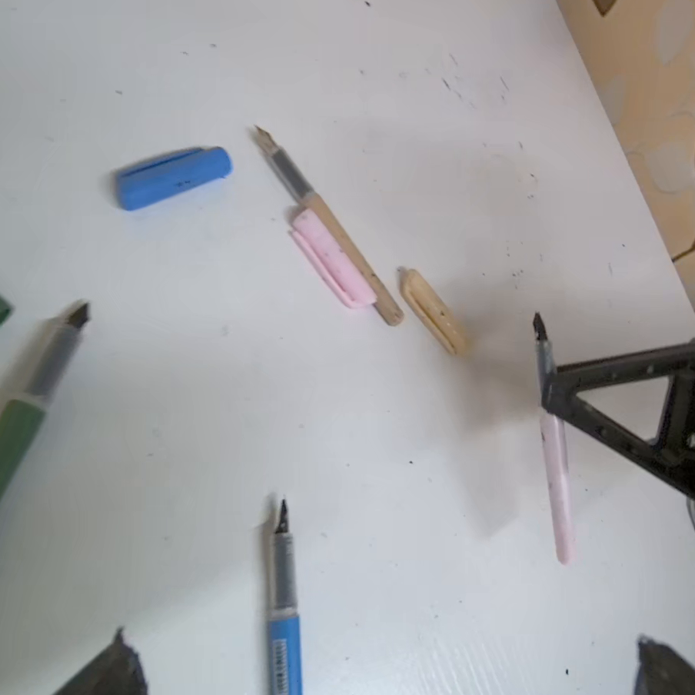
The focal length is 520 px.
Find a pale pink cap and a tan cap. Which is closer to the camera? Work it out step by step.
Pale pink cap: at (329, 256), depth ~ 27.7 cm
Tan cap: at (431, 313), depth ~ 31.5 cm
Compare the depths: 27.7 < 31.5
Closer to the camera: pale pink cap
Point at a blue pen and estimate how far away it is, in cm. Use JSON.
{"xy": [286, 679], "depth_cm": 19.5}
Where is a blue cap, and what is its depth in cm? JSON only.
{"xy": [172, 176], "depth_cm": 22.9}
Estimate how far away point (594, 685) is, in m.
0.310
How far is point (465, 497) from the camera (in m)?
0.293
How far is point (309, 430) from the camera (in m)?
0.245
